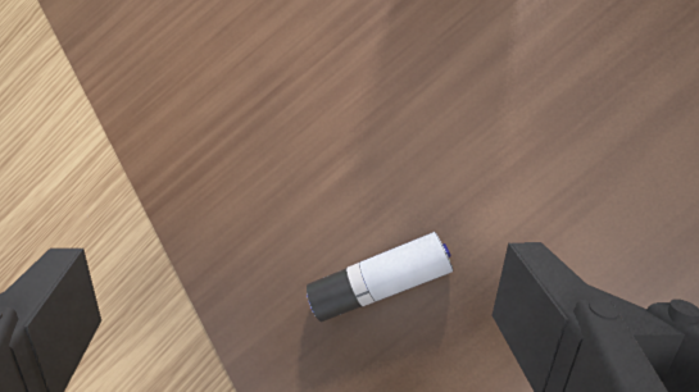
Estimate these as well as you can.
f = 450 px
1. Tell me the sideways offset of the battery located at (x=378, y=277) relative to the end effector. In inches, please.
1.1 inches right to line up with the battery located at (x=378, y=277).
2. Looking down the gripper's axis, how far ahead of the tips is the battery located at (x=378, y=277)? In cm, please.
Close to 3.3 centimeters.
